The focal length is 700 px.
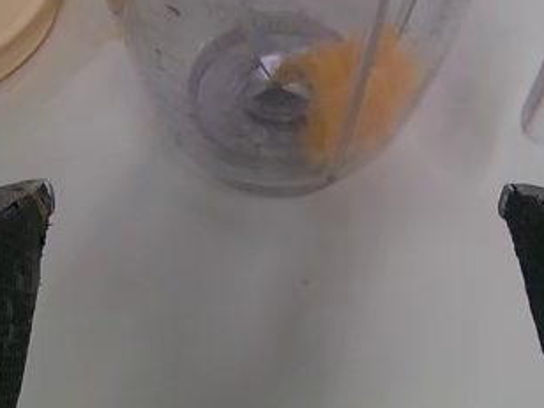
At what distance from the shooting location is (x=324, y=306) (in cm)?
23.6

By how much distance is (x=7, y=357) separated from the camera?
0.262 ft

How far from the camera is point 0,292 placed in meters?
0.08

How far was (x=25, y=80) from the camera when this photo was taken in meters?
0.30

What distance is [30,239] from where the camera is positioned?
88 mm

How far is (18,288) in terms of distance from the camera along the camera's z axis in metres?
0.08

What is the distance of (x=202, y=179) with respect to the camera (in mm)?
268

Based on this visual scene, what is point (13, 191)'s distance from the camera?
0.287 feet

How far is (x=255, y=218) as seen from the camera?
258 mm
